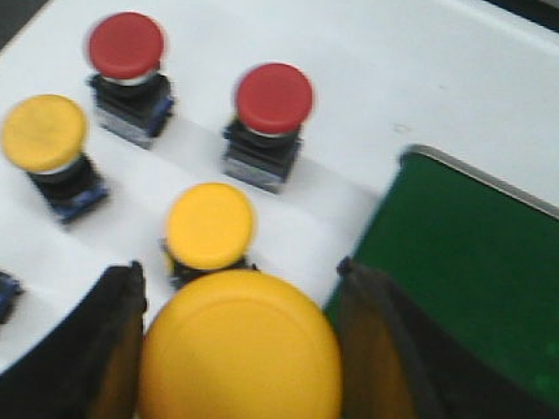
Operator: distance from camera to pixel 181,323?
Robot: About 11cm.
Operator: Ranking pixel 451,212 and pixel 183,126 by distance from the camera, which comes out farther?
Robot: Pixel 183,126.
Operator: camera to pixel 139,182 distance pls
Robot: Its depth is about 35cm.
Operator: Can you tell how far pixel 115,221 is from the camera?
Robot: I'd estimate 34cm.
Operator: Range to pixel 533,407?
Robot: Somewhere near 8cm.
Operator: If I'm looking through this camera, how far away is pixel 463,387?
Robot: Somewhere near 8cm.
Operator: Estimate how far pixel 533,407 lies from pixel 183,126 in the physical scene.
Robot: Roughly 31cm in a straight line.
